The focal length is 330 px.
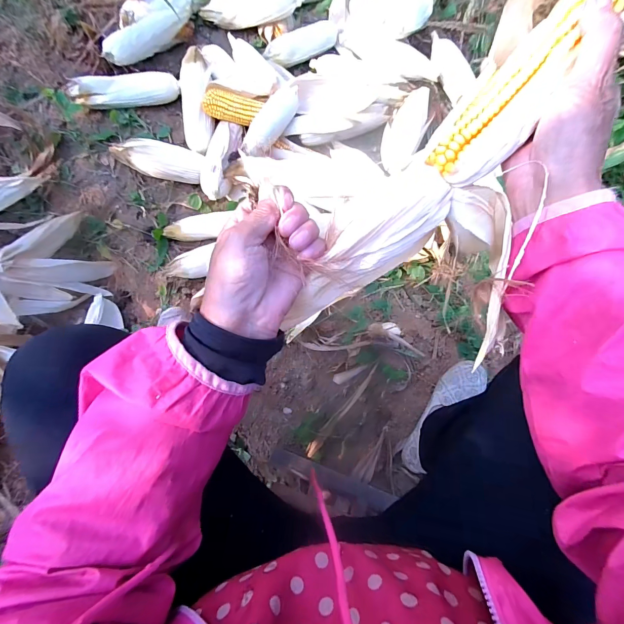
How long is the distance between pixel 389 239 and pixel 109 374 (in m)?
0.23

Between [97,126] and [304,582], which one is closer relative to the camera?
[304,582]

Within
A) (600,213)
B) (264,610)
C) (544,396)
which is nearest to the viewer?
(264,610)

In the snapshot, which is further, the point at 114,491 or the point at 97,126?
the point at 97,126

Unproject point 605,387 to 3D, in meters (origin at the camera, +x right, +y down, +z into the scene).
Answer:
(0.187, 0.048, 0.212)

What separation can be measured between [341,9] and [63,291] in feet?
2.94

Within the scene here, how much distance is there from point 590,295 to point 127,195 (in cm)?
81.1

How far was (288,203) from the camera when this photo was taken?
0.816 feet

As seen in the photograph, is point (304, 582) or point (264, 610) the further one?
point (304, 582)

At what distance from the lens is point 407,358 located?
2.234 ft

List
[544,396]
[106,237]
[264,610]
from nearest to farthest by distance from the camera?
1. [264,610]
2. [544,396]
3. [106,237]

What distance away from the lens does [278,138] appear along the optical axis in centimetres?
69.8

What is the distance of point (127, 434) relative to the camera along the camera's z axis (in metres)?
0.22

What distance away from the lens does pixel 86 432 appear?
243 mm

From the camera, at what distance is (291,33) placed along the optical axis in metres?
0.77

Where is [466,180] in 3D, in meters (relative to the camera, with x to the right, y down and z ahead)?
(0.124, -0.106, 0.266)

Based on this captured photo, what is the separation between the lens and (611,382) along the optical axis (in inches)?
8.30

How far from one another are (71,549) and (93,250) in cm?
64.9

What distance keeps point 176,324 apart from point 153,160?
594 mm

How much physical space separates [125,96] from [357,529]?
0.91 metres

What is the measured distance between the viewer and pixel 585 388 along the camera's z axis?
0.723ft

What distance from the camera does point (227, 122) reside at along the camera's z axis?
718mm

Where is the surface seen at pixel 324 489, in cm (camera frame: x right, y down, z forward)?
(2.5, 33.6, 63.1)
